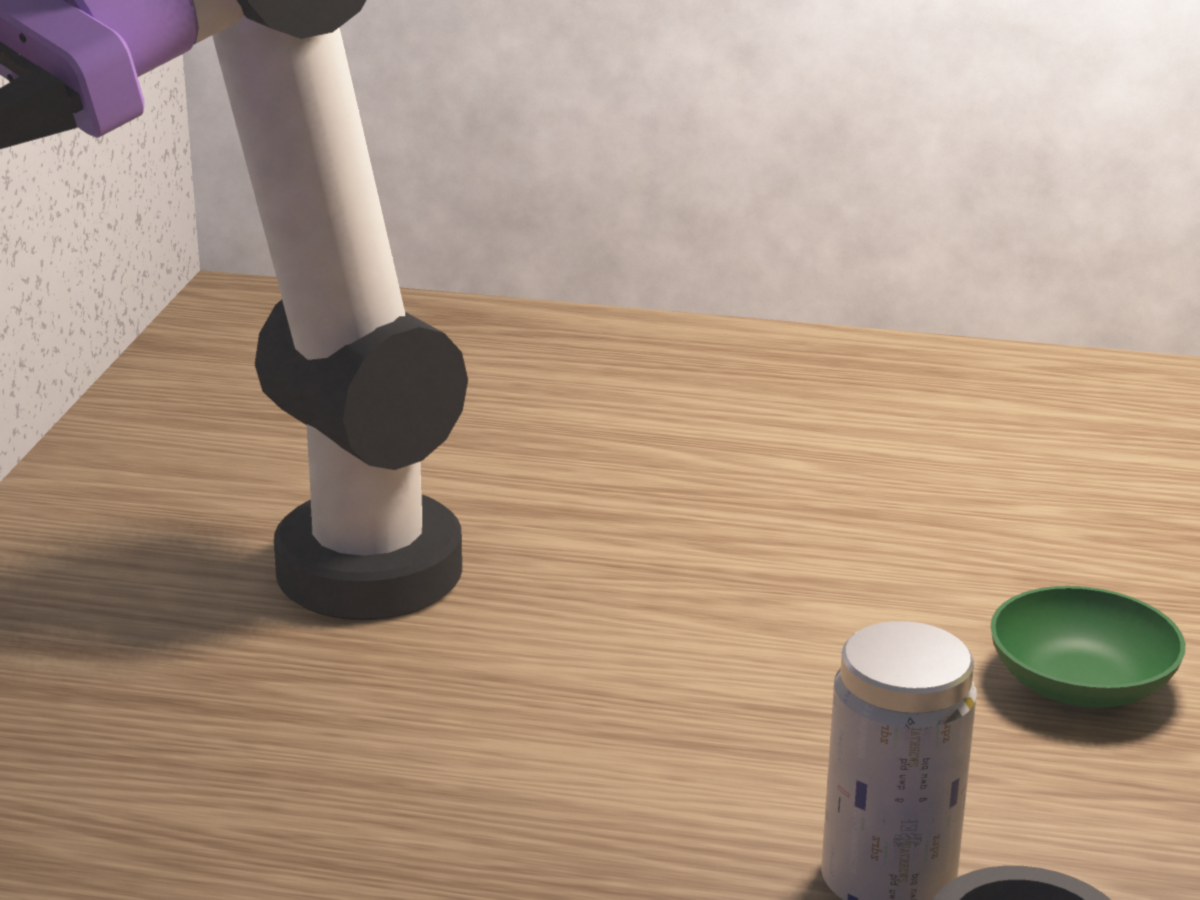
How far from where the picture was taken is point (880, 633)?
1.10 metres

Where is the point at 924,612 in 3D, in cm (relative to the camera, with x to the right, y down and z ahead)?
(20.7, 10.4, 139.4)

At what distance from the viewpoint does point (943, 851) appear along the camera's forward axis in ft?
3.64

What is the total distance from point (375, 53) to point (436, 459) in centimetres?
38.4

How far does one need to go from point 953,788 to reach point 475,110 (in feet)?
2.81

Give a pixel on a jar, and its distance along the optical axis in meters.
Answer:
(898,762), 1.075 meters

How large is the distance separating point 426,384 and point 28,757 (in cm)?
32.0

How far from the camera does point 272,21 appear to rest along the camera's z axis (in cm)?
117.6

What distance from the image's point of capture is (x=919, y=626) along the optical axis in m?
1.11

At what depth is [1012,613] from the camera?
134.5cm

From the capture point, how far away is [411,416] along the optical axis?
133.6 cm

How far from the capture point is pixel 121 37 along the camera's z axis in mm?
1101

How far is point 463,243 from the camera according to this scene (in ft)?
6.00

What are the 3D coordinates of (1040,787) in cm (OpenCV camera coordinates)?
(24.7, 18.9, 122.7)

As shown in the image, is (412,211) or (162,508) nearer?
(162,508)

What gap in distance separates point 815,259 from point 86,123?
79.1 centimetres

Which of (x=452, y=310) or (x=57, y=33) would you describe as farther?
(x=452, y=310)

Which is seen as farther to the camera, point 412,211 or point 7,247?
point 412,211
